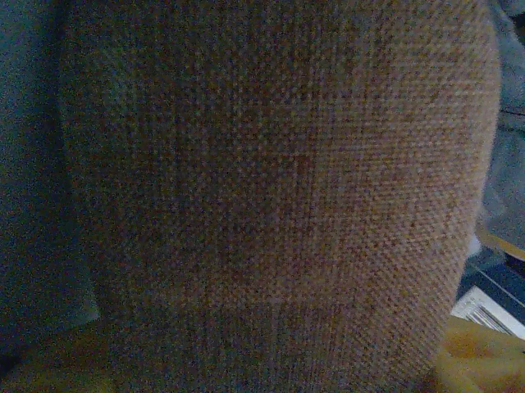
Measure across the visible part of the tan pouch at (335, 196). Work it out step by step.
Real size ≈ 7.0 cm
Edge pixels: (71, 196), (480, 196)
Size in pixels = 480 - 71 = 409 px
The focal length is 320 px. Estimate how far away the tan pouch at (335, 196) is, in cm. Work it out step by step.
Distance = focal length · real size / size in pixels = 320 · 7.0 / 409 = 5.5 cm
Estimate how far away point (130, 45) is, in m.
0.046
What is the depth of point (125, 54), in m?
0.047
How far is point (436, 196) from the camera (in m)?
0.053
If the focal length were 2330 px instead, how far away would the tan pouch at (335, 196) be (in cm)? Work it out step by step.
Distance = focal length · real size / size in pixels = 2330 · 7.0 / 409 = 39.9 cm
